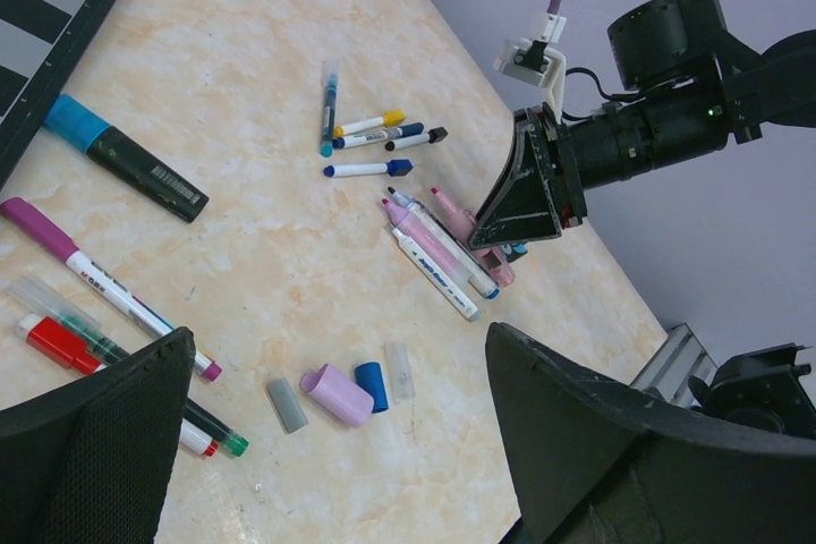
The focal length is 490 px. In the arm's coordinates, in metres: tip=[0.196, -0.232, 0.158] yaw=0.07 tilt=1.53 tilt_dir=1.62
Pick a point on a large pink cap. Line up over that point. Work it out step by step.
Large pink cap: at (330, 388)
Going straight down, the gripper lands at: (196, 454)
Error right in the image: about 0.069 m
Error up in the image: about 0.047 m
Image right, in the arm's axes = (cos(yaw), sin(yaw)) = (cos(0.07), sin(0.07)) = (0.998, 0.070)
Image up, in the arm's axes = (-sin(yaw), cos(yaw)) = (-0.070, 0.998)
Move = error right * image right + error up * image up = 0.069 * (0.998, 0.070) + 0.047 * (-0.070, 0.998) = (0.066, 0.052) m
New position = tip + move = (0.196, -0.232) + (0.066, 0.052) = (0.262, -0.180) m
Distance to move = sqrt(0.066^2 + 0.052^2) = 0.084 m
Lined up before the move (within 0.02 m)? 0.084 >= 0.02, so no
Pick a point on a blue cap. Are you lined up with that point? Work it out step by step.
Blue cap: at (69, 121)
Going straight down, the gripper lands at: (196, 454)
Error right in the image: about -0.114 m
Error up in the image: about 0.169 m
Image right, in the arm's axes = (cos(yaw), sin(yaw)) = (cos(0.07), sin(0.07)) = (0.998, 0.070)
Image up, in the arm's axes = (-sin(yaw), cos(yaw)) = (-0.070, 0.998)
Move = error right * image right + error up * image up = -0.114 * (0.998, 0.070) + 0.169 * (-0.070, 0.998) = (-0.126, 0.161) m
New position = tip + move = (0.196, -0.232) + (-0.126, 0.161) = (0.070, -0.071) m
Distance to move = sqrt((-0.126)^2 + 0.161^2) = 0.204 m
Lined up (within 0.02 m)? 0.204 >= 0.02, so no
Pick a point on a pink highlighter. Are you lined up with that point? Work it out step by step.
Pink highlighter: at (457, 218)
Going straight down, the gripper lands at: (196, 454)
Error right in the image: about 0.205 m
Error up in the image: about 0.253 m
Image right, in the arm's axes = (cos(yaw), sin(yaw)) = (cos(0.07), sin(0.07)) = (0.998, 0.070)
Image up, in the arm's axes = (-sin(yaw), cos(yaw)) = (-0.070, 0.998)
Move = error right * image right + error up * image up = 0.205 * (0.998, 0.070) + 0.253 * (-0.070, 0.998) = (0.187, 0.267) m
New position = tip + move = (0.196, -0.232) + (0.187, 0.267) = (0.383, 0.035) m
Distance to move = sqrt(0.187^2 + 0.267^2) = 0.326 m
Lined up (within 0.02 m)? 0.326 >= 0.02, so no
